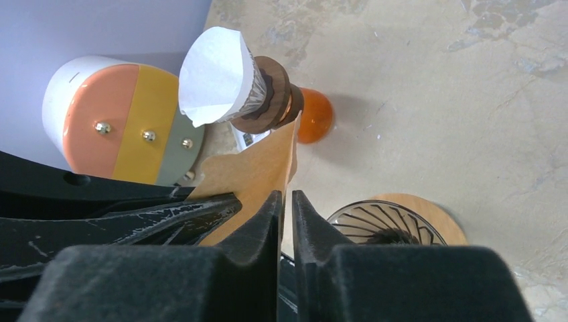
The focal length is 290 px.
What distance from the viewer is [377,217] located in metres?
0.23

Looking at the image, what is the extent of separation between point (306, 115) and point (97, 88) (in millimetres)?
320

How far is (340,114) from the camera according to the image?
17.99 inches

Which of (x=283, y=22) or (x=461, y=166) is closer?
(x=461, y=166)

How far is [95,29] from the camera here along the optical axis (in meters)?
0.54

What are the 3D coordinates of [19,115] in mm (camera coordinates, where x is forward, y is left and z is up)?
(503, 472, 87)

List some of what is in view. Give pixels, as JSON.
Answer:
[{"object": "orange glass", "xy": [315, 115]}]

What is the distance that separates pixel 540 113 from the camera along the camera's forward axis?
0.32 metres

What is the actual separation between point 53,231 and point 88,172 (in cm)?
43.3

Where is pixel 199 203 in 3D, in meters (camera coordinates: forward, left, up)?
(0.149, 0.046, -0.019)

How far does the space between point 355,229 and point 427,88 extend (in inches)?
9.72

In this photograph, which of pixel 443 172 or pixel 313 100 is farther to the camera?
pixel 313 100

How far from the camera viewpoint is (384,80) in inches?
16.63

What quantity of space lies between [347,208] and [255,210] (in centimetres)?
8.8

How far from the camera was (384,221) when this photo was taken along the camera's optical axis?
23.4cm

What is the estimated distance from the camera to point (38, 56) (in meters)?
0.50

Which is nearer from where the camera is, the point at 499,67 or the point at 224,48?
the point at 224,48

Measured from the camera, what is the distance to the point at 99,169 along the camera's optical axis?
0.47 metres
